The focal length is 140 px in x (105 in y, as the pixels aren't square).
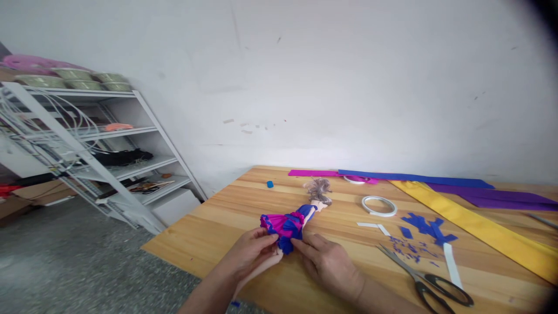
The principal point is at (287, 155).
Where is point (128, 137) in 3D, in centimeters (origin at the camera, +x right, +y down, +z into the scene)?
(-130.4, -19.9, 112.7)

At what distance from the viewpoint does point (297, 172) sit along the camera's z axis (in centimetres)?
71.2

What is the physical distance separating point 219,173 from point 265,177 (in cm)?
56.6

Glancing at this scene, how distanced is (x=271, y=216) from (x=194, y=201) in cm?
116.6

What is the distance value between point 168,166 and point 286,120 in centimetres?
135.7

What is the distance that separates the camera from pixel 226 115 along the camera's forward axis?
0.729m

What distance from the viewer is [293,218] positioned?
1.170 ft

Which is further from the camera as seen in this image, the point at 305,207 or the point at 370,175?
the point at 370,175

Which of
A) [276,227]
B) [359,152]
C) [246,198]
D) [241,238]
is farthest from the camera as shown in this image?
[359,152]

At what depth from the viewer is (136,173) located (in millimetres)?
839

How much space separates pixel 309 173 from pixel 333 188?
0.534ft

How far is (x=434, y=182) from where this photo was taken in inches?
20.61

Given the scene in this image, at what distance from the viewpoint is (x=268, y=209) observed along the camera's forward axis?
480 mm

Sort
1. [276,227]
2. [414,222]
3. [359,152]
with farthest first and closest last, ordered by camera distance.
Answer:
[359,152], [414,222], [276,227]

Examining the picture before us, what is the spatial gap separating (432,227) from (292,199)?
39.6cm

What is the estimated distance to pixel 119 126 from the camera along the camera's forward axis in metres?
0.823

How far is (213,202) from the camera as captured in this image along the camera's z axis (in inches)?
21.26

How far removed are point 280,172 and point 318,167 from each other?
0.203 metres

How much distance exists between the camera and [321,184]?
45.7 cm

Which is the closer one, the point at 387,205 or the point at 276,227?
the point at 276,227

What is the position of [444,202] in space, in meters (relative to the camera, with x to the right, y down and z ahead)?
(0.500, 0.194, 0.433)

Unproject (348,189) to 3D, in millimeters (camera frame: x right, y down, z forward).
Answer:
(244, 176, 540)

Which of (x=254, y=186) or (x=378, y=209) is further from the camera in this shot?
(x=254, y=186)
